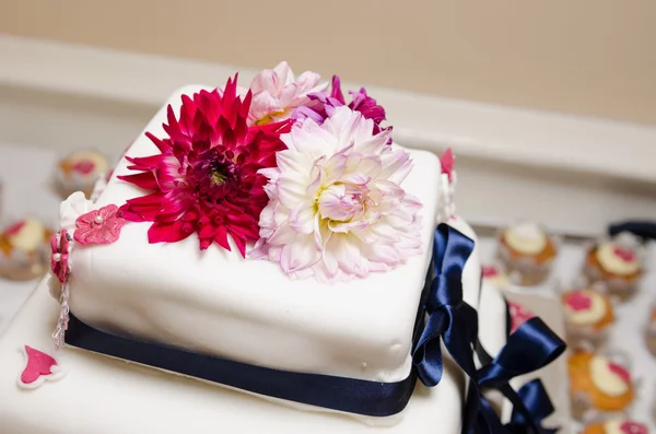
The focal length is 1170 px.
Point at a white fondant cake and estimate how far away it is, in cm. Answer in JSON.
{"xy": [252, 293], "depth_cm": 49.9}
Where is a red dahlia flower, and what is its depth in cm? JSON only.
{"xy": [207, 172], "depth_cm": 49.9}
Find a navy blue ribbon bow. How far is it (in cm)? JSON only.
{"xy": [446, 311], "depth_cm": 55.4}
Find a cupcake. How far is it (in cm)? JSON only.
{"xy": [598, 384], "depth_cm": 81.8}
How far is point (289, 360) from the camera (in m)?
0.508
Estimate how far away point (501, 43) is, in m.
0.899
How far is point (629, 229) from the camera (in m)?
0.942
